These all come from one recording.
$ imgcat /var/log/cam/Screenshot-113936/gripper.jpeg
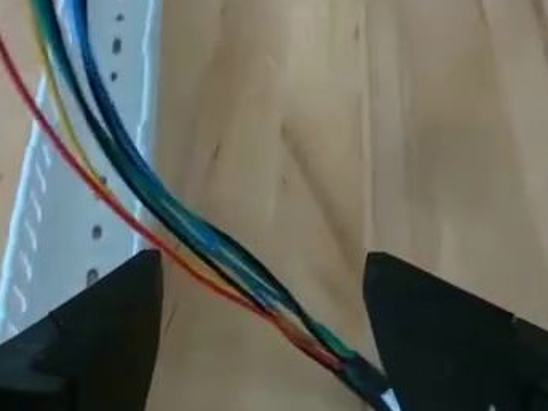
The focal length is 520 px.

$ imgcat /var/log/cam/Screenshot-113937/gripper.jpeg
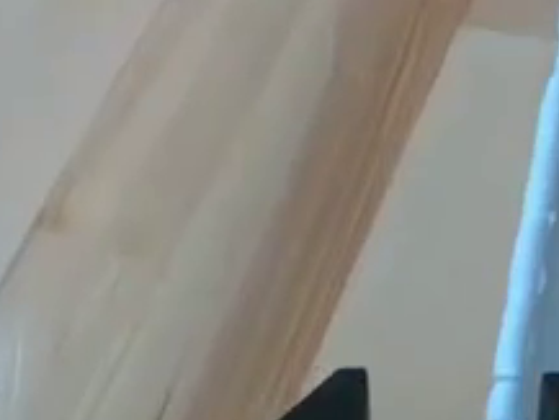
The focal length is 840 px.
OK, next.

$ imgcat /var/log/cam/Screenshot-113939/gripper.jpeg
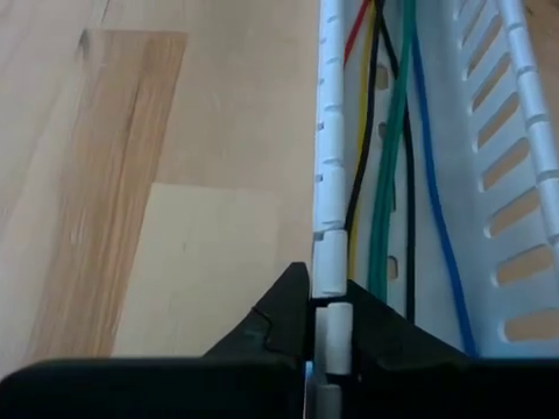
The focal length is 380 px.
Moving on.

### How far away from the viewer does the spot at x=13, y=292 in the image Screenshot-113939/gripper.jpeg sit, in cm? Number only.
12.3

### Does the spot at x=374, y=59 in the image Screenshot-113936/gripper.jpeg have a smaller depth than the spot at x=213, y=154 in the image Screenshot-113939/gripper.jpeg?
no

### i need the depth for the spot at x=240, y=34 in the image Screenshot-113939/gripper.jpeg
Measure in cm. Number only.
16.2

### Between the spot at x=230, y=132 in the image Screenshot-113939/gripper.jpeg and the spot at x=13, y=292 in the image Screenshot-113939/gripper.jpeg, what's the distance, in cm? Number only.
9.3

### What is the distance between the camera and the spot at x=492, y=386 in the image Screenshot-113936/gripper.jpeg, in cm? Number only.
6.9

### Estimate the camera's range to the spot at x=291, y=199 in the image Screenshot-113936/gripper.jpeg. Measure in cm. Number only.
27.5

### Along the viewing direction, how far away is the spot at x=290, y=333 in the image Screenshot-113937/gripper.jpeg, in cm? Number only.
20.5

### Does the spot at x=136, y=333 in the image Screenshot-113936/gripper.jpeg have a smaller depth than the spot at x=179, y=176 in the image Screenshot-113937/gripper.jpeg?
yes

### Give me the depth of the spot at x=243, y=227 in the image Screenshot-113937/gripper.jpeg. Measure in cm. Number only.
22.2

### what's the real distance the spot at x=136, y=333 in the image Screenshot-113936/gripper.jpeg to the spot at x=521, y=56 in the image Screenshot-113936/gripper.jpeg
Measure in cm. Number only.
36.4

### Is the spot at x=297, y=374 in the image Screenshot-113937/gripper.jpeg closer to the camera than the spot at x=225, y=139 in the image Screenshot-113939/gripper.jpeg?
no

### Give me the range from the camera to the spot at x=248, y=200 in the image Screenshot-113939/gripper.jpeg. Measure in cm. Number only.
13.4

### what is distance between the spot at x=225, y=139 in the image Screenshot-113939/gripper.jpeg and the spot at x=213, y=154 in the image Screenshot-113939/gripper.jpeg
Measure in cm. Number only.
0.8

